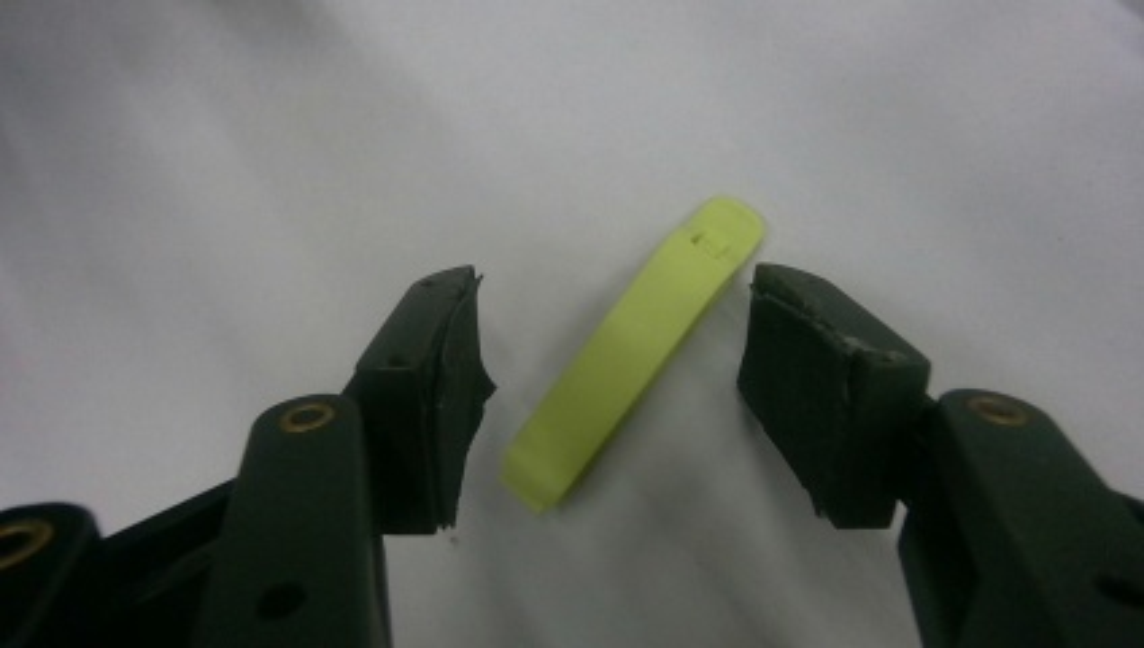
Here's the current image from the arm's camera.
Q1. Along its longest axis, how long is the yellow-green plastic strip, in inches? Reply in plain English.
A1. Roughly 2.7 inches.

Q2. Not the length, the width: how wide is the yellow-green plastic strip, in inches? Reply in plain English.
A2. Around 0.5 inches, I'd say.

